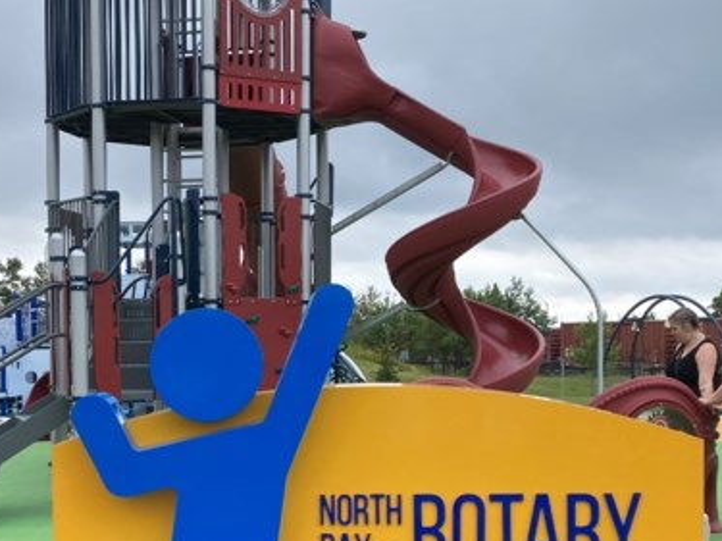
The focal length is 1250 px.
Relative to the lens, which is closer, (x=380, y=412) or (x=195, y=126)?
(x=380, y=412)

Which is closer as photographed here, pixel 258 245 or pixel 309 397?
pixel 309 397

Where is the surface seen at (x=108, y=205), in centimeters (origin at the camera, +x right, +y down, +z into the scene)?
(-249, -64, 1227)

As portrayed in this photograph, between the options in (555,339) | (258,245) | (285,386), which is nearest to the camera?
(285,386)

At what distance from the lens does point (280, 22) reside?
12.8 metres

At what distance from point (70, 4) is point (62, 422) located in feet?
14.0

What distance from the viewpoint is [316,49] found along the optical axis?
1334cm

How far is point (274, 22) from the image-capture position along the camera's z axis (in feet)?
41.9

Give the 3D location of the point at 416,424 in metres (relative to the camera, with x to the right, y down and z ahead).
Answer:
(0.18, 0.49, 3.92)

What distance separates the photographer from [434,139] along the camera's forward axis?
46.2ft

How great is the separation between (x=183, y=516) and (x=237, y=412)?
0.36 meters

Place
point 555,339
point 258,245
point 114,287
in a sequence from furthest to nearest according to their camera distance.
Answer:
1. point 555,339
2. point 258,245
3. point 114,287

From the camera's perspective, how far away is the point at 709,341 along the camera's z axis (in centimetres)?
1035

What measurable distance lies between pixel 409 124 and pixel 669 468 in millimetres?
10297

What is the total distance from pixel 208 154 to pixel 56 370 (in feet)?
8.44

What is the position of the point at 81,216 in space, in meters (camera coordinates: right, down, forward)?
(-2.89, -0.56, 12.82)

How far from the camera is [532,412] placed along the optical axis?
12.9 feet

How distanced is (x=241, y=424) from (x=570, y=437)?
1037 millimetres

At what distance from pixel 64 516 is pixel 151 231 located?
369 inches

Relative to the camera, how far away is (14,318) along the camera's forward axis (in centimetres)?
2569

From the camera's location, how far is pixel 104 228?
1224cm

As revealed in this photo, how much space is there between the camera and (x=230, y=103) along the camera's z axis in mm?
12520

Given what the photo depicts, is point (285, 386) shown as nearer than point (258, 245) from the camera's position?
Yes
